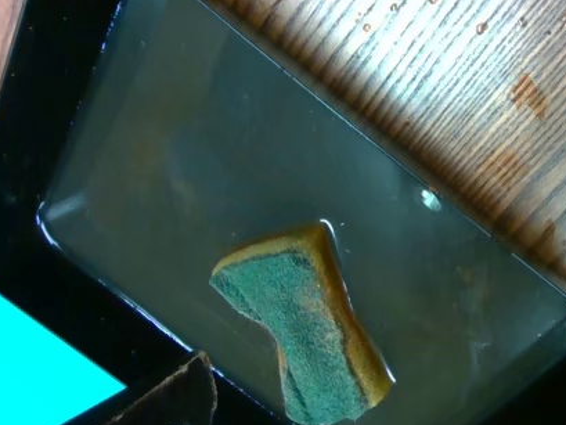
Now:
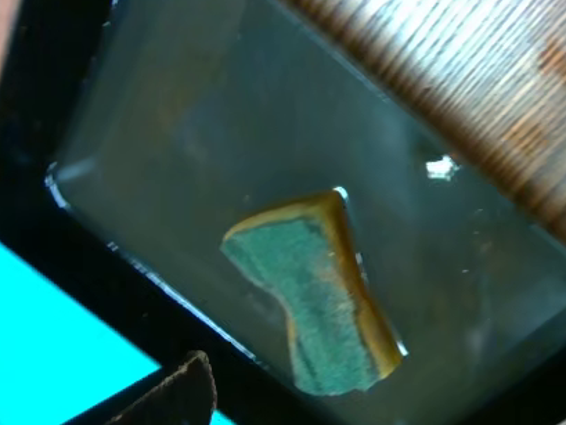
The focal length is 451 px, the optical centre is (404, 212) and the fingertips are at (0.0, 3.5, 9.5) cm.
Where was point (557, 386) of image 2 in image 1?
[544, 409]
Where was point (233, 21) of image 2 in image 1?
[216, 63]
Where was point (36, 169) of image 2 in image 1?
[26, 208]
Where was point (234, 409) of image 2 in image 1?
out of view
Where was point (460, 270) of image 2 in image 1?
[444, 297]
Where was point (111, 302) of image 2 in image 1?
[100, 339]
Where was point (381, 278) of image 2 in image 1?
[368, 307]
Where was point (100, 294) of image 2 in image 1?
[89, 331]
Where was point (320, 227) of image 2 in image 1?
[306, 260]
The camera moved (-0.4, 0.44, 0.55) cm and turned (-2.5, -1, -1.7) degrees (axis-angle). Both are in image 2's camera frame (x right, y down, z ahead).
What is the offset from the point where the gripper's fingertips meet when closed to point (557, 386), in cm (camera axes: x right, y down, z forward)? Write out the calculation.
Same point in image 1: (544, 409)
Lens distortion: small
Corrected for the turn = (544, 409) rotated by (2.5, 1, 1.7) degrees = (545, 391)
Parallax in x = 545 - 557 = -12 px
Pixels from centre = 545 - 404 = 141 px
Depth = (focal length * move right - pixels from centre * move ahead) / parallax = (451 * (-0.4) - 141 * 0.55) / (-12) = (-180.4 - 77.55) / (-12) = -257.95 / (-12) = 21.5 cm
Right of the camera = (x - centre x) * depth / focal length = (557 - 404) * 21.5 / 451 = 7.3 cm
Down from the camera = (y - centre y) * depth / focal length = (386 - 212) * 21.5 / 451 = 8.3 cm
From the fingertips = (right, down, depth) - fingertips = (7.3, 8.3, 21.5) - (0.0, 3.5, 9.5) = (7.3, 4.8, 12.0) cm
Would the fingertips close on that exact spot? no
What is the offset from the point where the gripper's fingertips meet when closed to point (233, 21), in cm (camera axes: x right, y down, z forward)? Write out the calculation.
Same point in image 1: (216, 63)
Lens distortion: small
Corrected for the turn = (216, 63) rotated by (2.5, 1, 1.7) degrees = (227, 37)
Parallax in y = 37 - 21 = 16 px
Pixels from centre = 37 - 212 = -175 px
Depth = (focal length * move down - pixels from centre * move ahead) / parallax = (451 * 0.44 - (-175) * 0.55) / 16 = (198.44 - (-96.25)) / 16 = 294.69 / 16 = 18.4 cm
Right of the camera ≈ -7.1 cm
Down from the camera ≈ -7.9 cm
From the fingertips = (right, down, depth) - fingertips = (-7.1, -7.9, 18.4) - (0.0, 3.5, 9.5) = (-7.1, -11.4, 8.9) cm
Would the fingertips close on that exact spot? no
